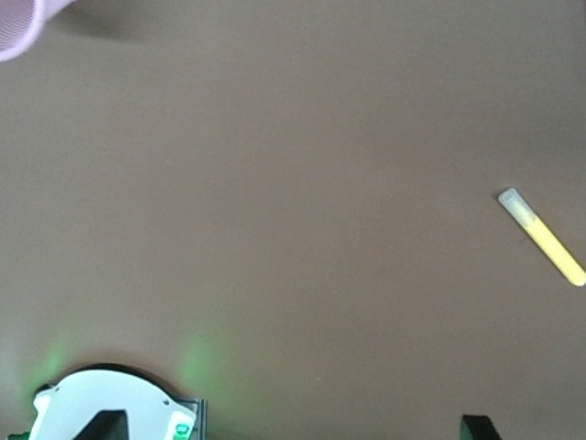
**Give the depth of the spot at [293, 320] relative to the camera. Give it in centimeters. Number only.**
57.6

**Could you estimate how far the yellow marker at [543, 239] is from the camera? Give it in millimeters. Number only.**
476

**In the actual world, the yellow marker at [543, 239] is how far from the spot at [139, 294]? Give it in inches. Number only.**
15.2

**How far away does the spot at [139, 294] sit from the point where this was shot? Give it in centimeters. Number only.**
56.7

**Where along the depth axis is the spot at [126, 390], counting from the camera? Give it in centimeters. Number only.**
63.4

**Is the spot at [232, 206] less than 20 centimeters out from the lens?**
no

